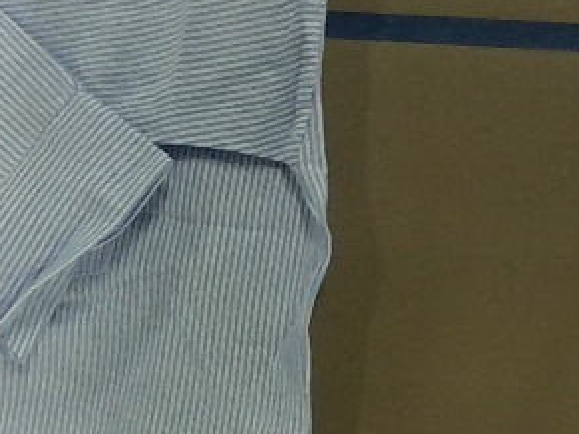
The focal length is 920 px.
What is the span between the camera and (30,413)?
13.43 inches

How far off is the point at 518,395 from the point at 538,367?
12mm

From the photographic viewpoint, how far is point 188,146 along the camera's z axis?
0.332 meters

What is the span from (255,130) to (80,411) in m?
0.121

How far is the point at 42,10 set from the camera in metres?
0.344

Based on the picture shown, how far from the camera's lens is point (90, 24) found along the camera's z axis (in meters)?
0.342

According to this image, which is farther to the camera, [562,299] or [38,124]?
[38,124]

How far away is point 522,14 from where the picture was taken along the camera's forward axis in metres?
0.324

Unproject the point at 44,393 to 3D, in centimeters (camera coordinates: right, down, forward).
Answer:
(-9.0, 6.5, 34.1)

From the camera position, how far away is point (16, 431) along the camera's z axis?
1.119 ft

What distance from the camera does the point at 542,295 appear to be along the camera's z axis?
1.053 ft

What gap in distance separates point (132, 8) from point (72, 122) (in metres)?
0.047

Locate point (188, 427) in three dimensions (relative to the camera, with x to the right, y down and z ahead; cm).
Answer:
(-3.6, 7.6, 33.2)

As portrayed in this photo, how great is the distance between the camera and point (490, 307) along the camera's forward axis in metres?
0.323

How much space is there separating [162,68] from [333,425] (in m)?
0.142

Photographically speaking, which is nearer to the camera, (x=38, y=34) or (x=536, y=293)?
(x=536, y=293)

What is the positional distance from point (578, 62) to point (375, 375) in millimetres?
132

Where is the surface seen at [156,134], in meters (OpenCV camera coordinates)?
(-0.048, -0.030, 0.334)

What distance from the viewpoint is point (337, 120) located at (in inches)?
13.11

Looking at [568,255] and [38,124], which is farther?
[38,124]
